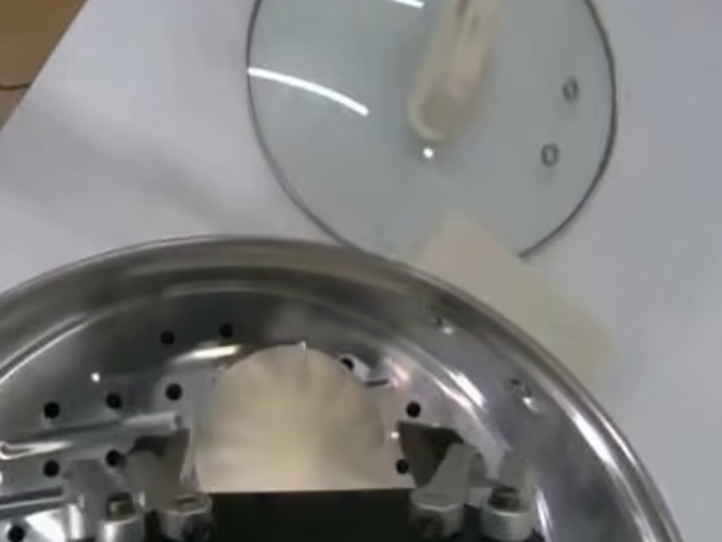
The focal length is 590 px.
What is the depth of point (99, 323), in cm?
25.6
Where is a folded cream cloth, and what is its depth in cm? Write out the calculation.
Position in the image: (510, 297)
Edge pixels: (433, 235), (610, 360)
Apparent span = sqrt((610 - 433)^2 + (360 - 235)^2) = 217 px
True span ≈ 16.1 cm
Distance from the camera = focal length * true span / apparent span = 590 * 16.1 / 217 = 43.8 cm
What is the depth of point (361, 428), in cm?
23.6
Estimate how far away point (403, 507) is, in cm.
15.6
